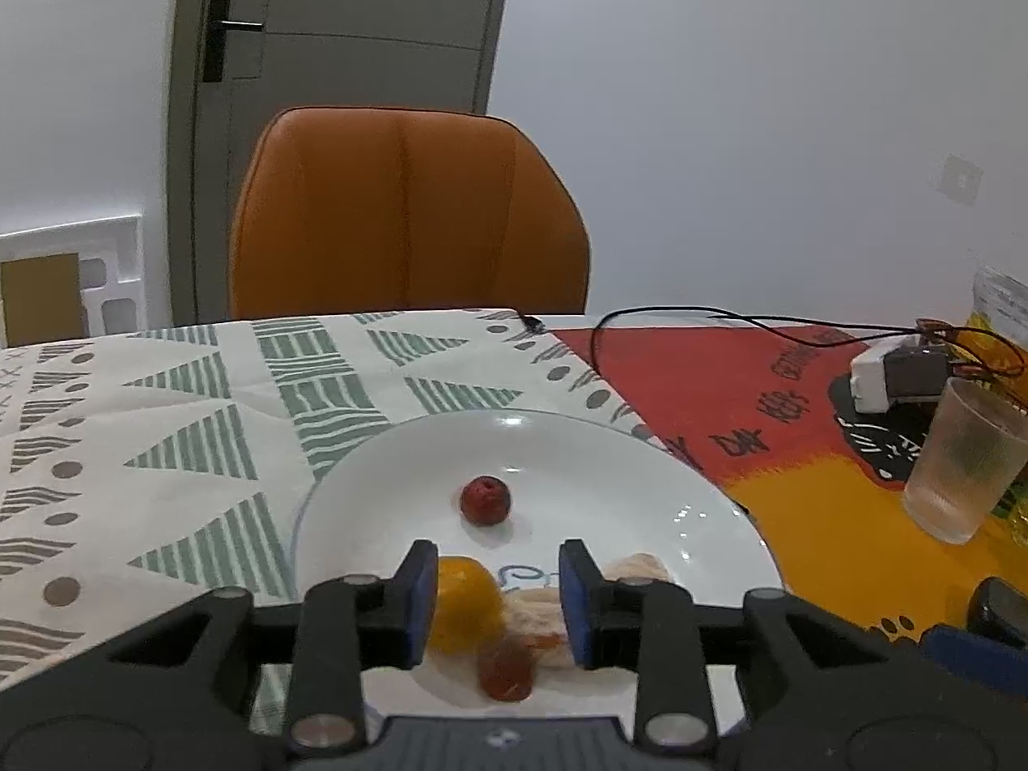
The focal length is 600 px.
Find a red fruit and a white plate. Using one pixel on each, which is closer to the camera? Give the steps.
Red fruit: at (485, 500), depth ≈ 28.6 cm
White plate: at (588, 462), depth ≈ 31.5 cm
Compare the depths: 28.6 < 31.5
Closer: red fruit
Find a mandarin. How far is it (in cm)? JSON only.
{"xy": [467, 600], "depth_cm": 21.3}
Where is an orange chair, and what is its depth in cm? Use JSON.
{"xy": [410, 211], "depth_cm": 74.1}
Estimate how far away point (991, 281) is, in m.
0.496
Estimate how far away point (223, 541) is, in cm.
25.4
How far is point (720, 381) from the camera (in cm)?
51.1
